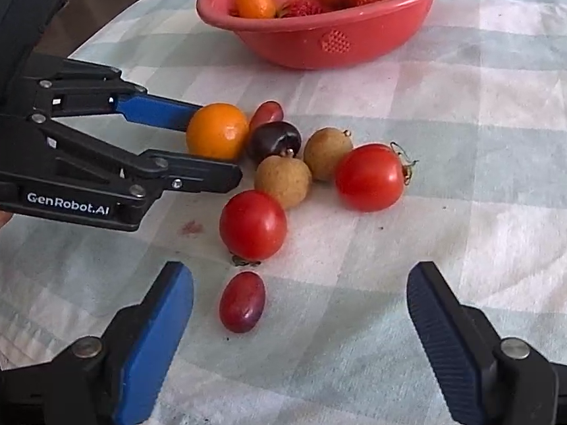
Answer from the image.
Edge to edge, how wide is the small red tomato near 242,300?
About 0.018 m

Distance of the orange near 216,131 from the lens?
About 0.218 m

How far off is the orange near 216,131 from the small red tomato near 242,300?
About 0.097 m

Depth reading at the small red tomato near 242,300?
About 0.160 m

